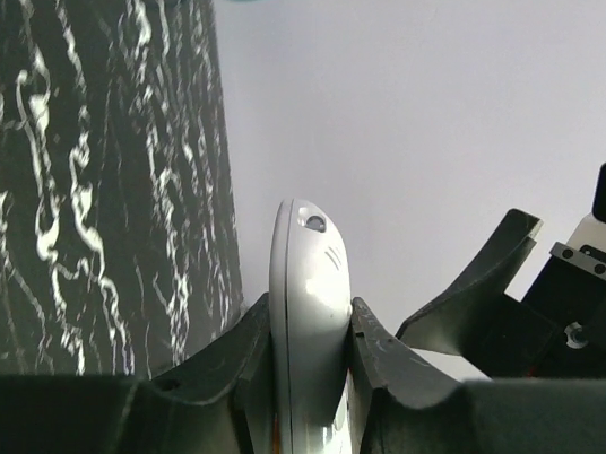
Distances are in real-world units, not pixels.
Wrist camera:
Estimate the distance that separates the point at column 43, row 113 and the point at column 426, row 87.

58.5 cm.

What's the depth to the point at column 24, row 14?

25.5 cm.

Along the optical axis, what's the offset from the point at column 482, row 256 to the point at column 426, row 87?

43.9 cm.

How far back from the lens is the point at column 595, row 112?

69.1 cm.

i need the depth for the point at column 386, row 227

74.8 cm.

